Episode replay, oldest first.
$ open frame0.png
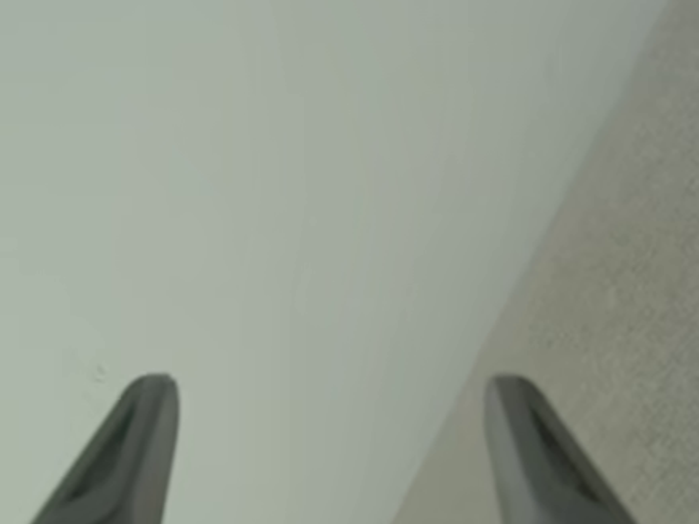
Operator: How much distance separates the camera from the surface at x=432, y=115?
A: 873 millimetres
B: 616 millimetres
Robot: B: 616 millimetres
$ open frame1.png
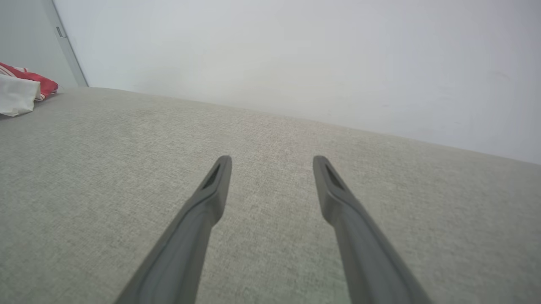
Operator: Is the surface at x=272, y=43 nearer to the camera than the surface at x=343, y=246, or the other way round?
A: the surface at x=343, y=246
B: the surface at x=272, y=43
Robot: A: the surface at x=343, y=246
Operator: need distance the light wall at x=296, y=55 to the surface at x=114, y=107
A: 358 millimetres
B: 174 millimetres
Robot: A: 358 millimetres
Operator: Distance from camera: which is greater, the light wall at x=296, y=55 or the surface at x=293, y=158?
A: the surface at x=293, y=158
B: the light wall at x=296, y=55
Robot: B: the light wall at x=296, y=55
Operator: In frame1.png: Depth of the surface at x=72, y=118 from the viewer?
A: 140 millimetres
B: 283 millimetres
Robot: B: 283 millimetres
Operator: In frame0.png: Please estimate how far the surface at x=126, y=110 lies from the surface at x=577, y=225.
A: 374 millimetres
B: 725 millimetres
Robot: A: 374 millimetres
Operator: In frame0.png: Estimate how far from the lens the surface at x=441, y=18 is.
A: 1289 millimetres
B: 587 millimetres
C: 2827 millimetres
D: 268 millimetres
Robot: B: 587 millimetres
